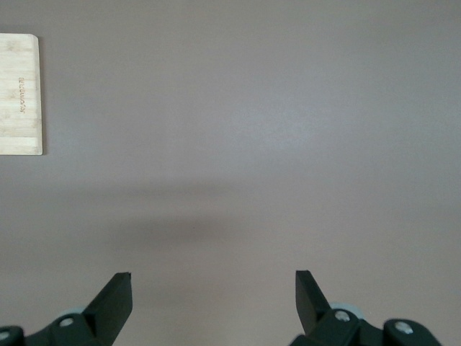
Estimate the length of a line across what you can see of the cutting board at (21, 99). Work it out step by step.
True span: about 24.1 cm
Edges: (21, 34), (21, 154)
Span in pixels = 154 - 34 = 120 px
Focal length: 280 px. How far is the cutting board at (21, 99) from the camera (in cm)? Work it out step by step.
Depth = focal length * true span / span in pixels = 280 * 24.1 / 120 = 56.2 cm
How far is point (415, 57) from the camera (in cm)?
56.4
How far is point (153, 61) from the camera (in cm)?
57.1
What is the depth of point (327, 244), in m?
0.60
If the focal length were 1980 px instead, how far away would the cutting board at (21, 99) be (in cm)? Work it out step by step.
Depth = focal length * true span / span in pixels = 1980 * 24.1 / 120 = 397.6 cm
